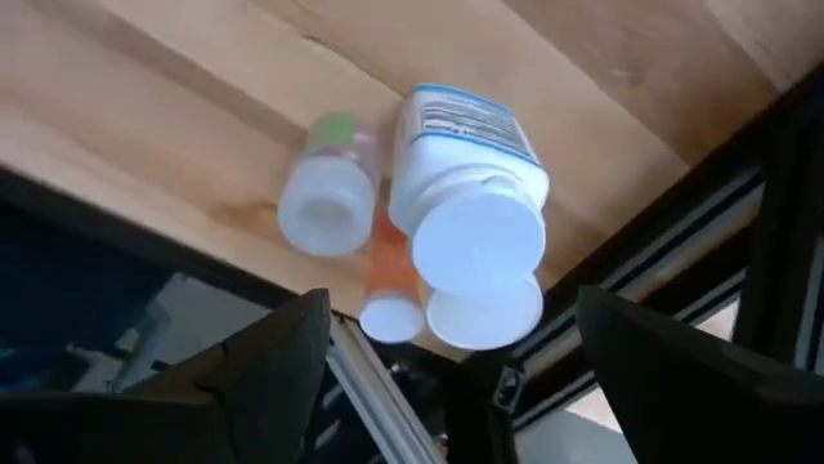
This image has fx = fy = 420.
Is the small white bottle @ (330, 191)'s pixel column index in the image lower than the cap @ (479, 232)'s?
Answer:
yes
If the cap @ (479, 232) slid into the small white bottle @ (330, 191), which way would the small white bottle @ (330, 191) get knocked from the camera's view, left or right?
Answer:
left
